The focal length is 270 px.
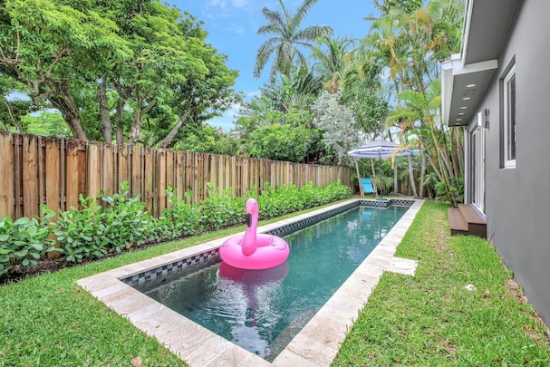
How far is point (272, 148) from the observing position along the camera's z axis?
13856 millimetres

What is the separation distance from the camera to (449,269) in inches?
139

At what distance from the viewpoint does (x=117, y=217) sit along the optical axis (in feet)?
13.9

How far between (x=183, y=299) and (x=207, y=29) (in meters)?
16.6

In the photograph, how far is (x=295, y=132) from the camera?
13645mm

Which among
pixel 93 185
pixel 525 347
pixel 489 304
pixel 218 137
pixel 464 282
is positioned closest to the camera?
pixel 525 347

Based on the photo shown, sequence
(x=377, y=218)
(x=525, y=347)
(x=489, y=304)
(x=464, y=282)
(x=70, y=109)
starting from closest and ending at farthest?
1. (x=525, y=347)
2. (x=489, y=304)
3. (x=464, y=282)
4. (x=377, y=218)
5. (x=70, y=109)

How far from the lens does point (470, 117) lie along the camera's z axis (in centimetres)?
756

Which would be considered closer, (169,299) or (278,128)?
(169,299)

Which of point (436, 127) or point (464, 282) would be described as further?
point (436, 127)

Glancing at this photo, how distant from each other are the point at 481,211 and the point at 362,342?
19.9 feet

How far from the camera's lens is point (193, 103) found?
14.9 m

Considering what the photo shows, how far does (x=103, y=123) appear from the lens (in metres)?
13.0

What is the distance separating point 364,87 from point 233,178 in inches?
454

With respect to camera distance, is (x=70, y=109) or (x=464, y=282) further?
(x=70, y=109)

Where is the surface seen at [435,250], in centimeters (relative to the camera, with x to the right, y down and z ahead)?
(256, 107, 439)

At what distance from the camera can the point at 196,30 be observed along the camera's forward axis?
14669 millimetres

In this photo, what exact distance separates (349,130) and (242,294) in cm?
1321

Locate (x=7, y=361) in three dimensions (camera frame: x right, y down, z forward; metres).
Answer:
(-1.78, 1.18, 1.78)

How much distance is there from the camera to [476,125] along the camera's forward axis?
22.7 feet

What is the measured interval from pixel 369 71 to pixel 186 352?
1458 cm

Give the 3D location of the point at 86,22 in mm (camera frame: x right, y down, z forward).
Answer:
(-6270, -5365, 8834)

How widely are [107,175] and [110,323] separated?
9.50ft
